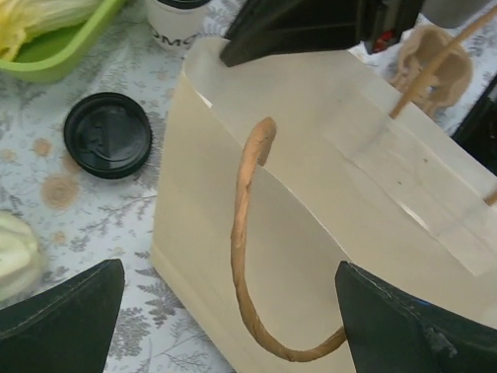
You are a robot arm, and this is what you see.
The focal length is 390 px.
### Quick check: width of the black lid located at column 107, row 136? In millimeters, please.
Roughly 92 mm

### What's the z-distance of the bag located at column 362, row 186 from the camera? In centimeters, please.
Roughly 28.7 cm

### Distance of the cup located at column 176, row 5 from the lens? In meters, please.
Roughly 0.380 m

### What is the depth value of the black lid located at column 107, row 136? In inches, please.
Roughly 16.8 in

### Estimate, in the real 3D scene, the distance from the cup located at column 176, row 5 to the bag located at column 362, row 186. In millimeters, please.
Roughly 259 mm

